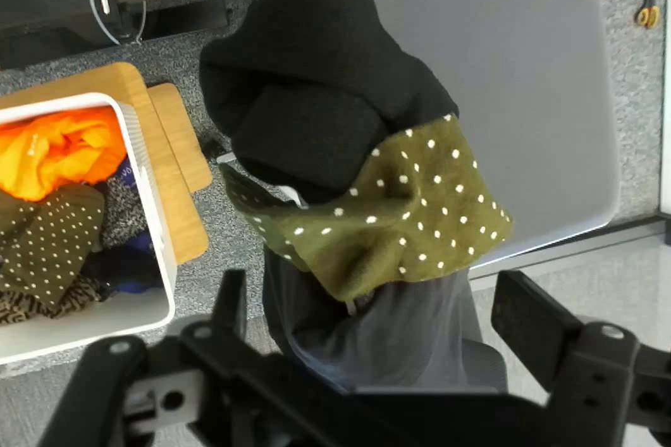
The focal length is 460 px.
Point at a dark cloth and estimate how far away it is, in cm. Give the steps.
Position in the image: (315, 87)
Edges: (231, 141), (389, 35)
Size in pixels = sqrt((389 - 231)^2 + (141 - 35)^2) = 190 px
Actual size ≈ 9.7 cm
Depth = focal length * actual size / size in pixels = 460 * 9.7 / 190 = 23.5 cm
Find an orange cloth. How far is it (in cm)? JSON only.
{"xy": [53, 150], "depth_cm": 60.1}
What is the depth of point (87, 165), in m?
0.617
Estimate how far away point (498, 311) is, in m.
0.156
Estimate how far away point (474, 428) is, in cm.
8.6
